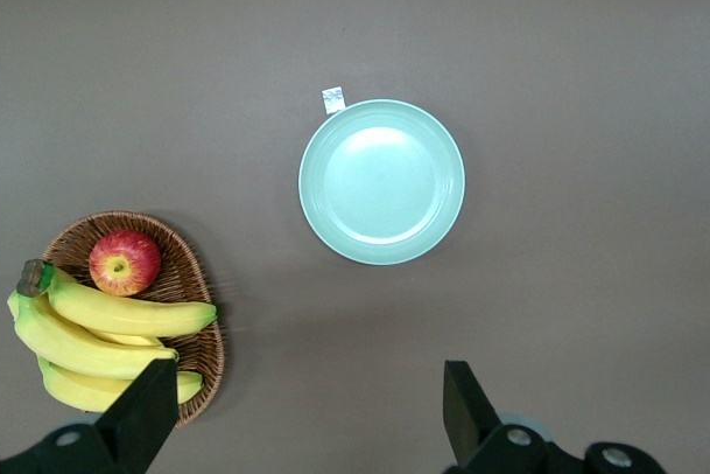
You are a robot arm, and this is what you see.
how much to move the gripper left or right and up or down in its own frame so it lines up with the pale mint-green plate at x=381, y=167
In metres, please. 0.060m right, 0.066m up
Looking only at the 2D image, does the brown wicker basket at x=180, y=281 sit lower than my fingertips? No
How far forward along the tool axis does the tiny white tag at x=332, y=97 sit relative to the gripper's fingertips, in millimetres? 404mm
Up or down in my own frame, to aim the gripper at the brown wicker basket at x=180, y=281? Down
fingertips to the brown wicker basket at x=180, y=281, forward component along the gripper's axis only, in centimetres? 38.4cm
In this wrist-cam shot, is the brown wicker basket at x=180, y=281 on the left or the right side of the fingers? Left
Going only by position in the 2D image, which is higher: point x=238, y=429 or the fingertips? The fingertips
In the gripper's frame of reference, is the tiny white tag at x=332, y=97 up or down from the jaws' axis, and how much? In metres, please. 0.151m up
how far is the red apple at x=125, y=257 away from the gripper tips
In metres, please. 0.401m
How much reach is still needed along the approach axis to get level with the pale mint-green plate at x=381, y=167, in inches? 15.6in
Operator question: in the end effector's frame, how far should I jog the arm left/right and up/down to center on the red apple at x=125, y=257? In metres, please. 0.227m left, 0.031m down
